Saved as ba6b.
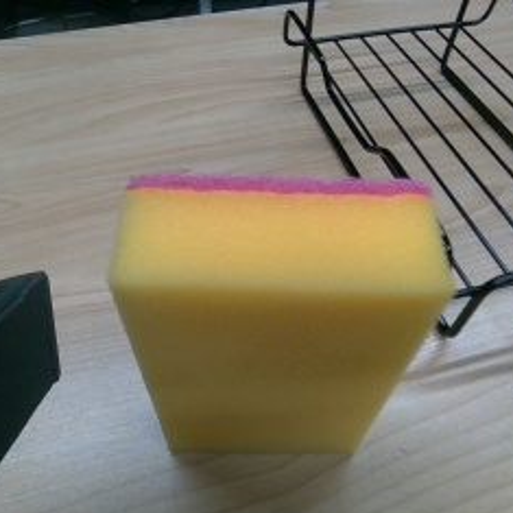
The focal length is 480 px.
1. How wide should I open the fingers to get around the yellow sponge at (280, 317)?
0.069 m
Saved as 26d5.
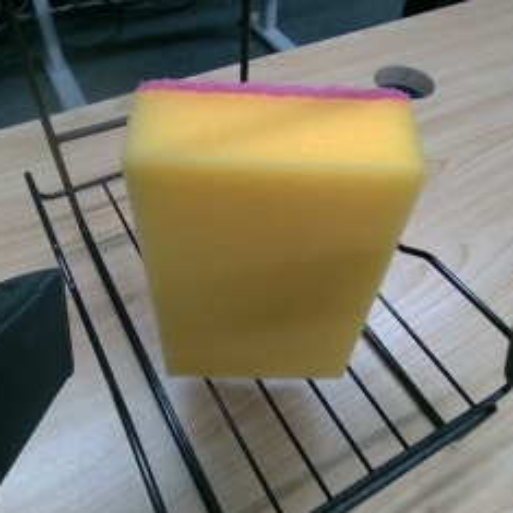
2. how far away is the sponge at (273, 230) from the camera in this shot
0.118 m
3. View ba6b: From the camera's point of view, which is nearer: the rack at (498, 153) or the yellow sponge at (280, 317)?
the yellow sponge
